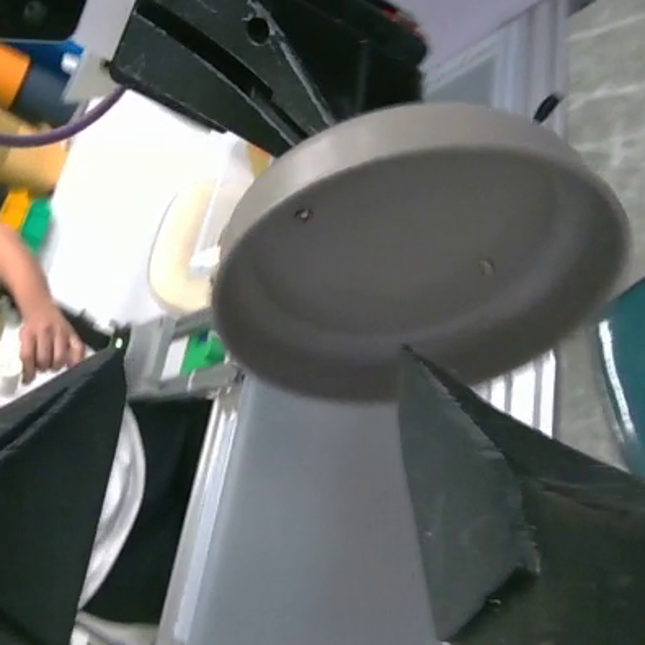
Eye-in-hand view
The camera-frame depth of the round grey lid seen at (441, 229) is nineteen centimetres.
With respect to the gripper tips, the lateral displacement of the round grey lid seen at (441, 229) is five centimetres right.
